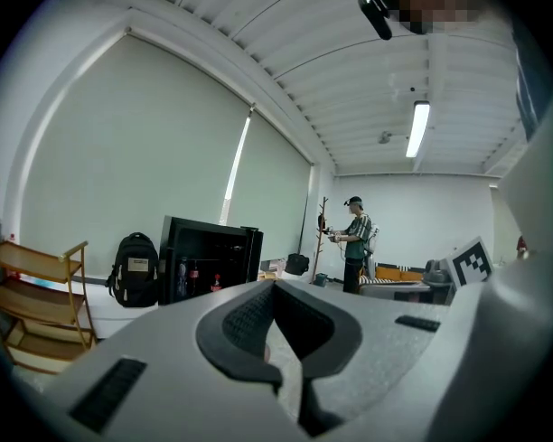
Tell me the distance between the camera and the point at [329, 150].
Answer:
268 centimeters
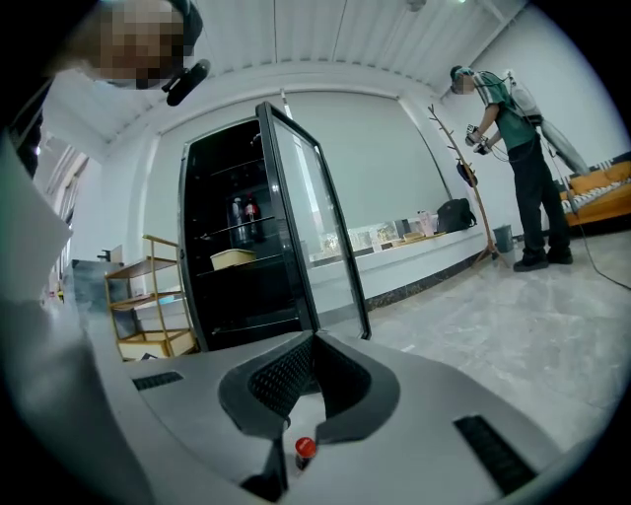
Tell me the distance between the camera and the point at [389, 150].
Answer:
135 centimeters
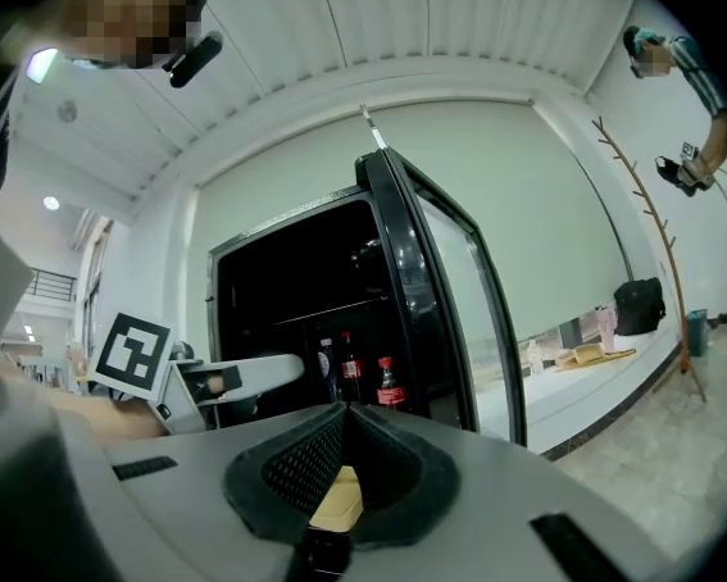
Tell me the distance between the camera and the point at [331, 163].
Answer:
122 centimeters
